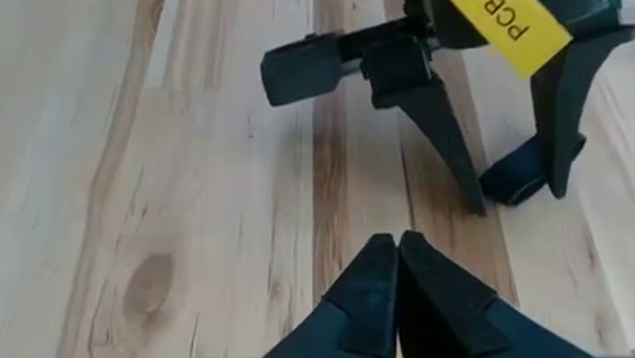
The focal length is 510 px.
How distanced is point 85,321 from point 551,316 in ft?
0.617

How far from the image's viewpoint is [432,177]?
0.803 feet

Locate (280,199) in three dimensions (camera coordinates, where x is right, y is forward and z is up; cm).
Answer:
(-1.6, 23.4, -0.9)

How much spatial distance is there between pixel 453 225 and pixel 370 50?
0.291 ft

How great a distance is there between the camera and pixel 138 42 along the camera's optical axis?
0.929ft

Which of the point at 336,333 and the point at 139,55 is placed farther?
the point at 139,55

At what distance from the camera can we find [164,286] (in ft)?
0.688

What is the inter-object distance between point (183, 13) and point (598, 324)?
0.268 m

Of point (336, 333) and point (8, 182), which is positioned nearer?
point (336, 333)

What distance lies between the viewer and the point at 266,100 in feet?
0.872

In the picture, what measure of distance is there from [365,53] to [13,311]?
0.552 feet

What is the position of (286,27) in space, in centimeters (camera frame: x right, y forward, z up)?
(-1.8, 29.7, 8.9)

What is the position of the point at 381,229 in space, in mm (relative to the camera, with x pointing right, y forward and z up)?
(29, 228, -22)

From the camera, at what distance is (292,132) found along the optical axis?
0.839 ft

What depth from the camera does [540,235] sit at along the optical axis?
0.755 feet

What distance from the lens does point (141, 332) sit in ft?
0.655

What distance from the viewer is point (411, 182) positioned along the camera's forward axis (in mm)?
242

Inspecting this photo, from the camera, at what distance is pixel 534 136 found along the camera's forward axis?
24.2 centimetres

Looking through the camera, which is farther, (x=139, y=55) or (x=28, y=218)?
(x=139, y=55)

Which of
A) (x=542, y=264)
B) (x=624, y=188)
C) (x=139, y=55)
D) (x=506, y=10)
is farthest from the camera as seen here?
(x=139, y=55)

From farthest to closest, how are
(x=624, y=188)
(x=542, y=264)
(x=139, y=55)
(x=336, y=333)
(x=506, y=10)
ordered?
(x=139, y=55)
(x=624, y=188)
(x=542, y=264)
(x=506, y=10)
(x=336, y=333)

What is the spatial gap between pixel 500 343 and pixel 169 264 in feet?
0.578

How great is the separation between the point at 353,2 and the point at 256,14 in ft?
0.200
